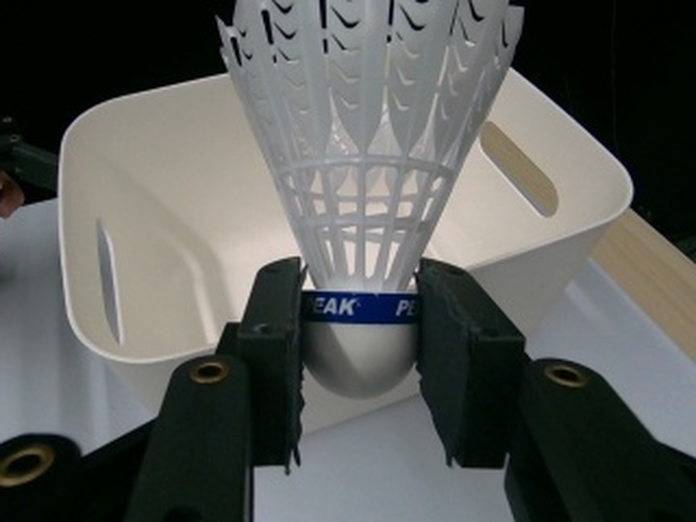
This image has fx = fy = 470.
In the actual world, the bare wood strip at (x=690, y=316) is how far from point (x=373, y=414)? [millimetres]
267 mm
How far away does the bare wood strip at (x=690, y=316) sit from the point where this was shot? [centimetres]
38.5 cm
